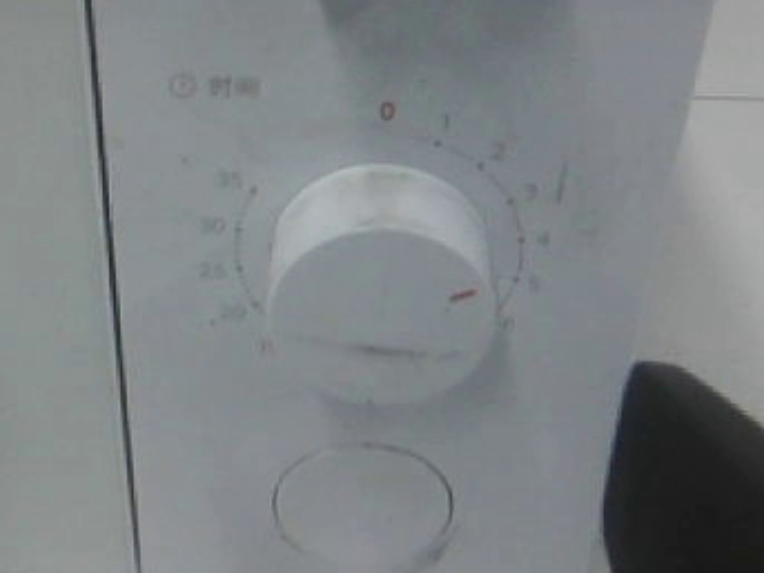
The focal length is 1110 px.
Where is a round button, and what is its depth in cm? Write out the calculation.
Position in the image: (364, 502)
Opposite edges: (276, 484), (449, 527)
Apparent span = √((449 − 276)² + (527 − 484)²) = 178 px
True span ≈ 3.6 cm
Depth = focal length × true span / apparent span = 1110 × 3.6 / 178 = 22.4 cm
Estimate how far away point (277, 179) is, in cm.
18.1
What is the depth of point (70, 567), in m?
0.232
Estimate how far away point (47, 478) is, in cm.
21.9
